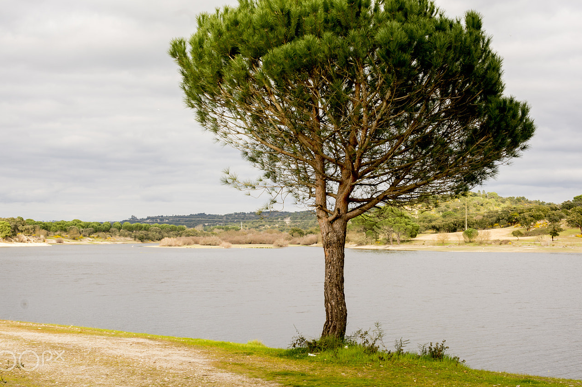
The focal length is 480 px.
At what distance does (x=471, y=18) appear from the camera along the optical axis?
12.0 metres

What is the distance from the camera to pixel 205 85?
1327 centimetres

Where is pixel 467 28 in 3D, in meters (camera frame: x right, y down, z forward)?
(4.41, -4.14, 11.73)

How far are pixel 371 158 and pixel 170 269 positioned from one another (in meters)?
57.4

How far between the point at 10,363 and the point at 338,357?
24.3 feet

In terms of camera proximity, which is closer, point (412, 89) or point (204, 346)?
point (412, 89)

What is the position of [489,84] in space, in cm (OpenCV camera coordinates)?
(489, -268, 1155)

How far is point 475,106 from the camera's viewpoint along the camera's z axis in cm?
1194

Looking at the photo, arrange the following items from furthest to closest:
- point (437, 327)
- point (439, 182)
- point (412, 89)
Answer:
point (437, 327) > point (439, 182) > point (412, 89)

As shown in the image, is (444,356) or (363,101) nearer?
(363,101)

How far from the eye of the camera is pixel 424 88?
11.3 m

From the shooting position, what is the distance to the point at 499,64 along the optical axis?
11651 millimetres

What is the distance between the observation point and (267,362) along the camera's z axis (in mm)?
12375

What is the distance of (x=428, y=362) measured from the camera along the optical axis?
41.7 feet

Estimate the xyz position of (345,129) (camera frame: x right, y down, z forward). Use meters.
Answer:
(1.37, -1.61, 12.04)

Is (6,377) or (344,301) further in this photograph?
(344,301)

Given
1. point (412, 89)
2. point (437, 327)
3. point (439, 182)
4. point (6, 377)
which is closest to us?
point (6, 377)

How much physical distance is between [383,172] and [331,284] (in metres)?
3.47

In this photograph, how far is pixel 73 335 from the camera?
1590 cm

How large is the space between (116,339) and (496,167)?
12.7 m

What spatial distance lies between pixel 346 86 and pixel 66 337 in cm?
1131

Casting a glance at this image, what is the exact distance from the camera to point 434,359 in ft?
43.1

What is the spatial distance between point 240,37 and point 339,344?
8.53 m
